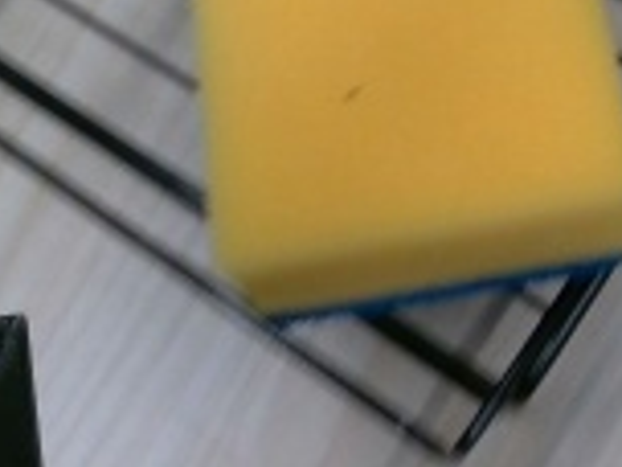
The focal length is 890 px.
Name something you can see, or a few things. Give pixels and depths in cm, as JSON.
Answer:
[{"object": "sponge", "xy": [411, 43], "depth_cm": 15.5}]

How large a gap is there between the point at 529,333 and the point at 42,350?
117 mm

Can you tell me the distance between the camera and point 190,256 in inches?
8.69

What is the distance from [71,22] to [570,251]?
6.24 inches

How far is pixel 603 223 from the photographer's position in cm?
14.3

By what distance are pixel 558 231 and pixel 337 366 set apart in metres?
0.08

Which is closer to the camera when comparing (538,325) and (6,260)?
(538,325)

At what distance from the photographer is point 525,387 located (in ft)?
0.64

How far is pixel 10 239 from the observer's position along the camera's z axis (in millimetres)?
231

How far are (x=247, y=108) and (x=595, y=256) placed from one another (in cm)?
6.5

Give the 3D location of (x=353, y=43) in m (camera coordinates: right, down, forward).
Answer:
(0.008, -0.033, 0.157)

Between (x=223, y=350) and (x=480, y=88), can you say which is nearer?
(x=480, y=88)

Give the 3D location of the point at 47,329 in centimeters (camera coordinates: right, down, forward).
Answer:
(-6.5, 2.4, 22.1)

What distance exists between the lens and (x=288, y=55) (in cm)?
15.9

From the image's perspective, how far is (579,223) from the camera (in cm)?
14.3

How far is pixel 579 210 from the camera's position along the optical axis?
0.14 metres

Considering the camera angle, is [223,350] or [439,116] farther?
[223,350]

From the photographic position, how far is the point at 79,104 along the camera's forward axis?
0.786ft
